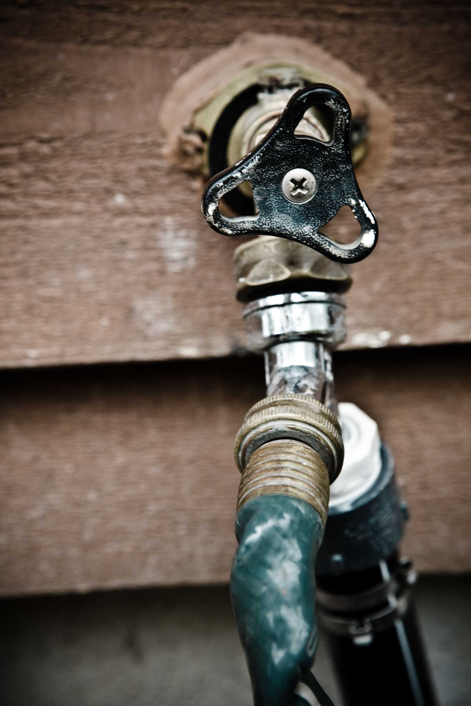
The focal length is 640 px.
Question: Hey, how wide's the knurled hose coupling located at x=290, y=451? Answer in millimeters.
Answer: Close to 29 millimeters.

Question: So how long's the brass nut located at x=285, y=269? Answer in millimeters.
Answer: close to 39 millimeters

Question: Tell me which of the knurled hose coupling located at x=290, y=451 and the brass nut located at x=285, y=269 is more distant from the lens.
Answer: The brass nut is farther.

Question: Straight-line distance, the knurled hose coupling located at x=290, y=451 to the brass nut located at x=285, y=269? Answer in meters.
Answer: Best guess: 0.071 meters.

